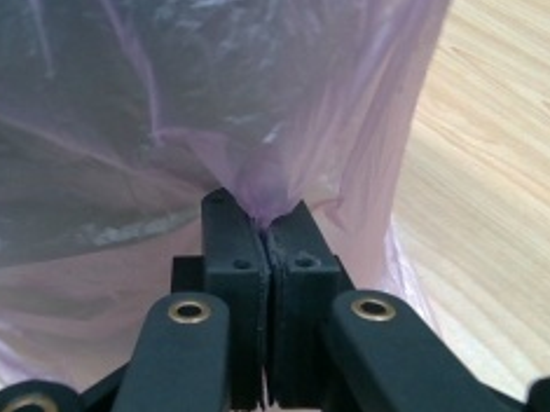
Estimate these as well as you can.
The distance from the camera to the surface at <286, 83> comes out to 9.8 centimeters.
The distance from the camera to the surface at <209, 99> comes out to 9.7 centimeters.
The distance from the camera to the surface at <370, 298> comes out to 7.6 centimeters.
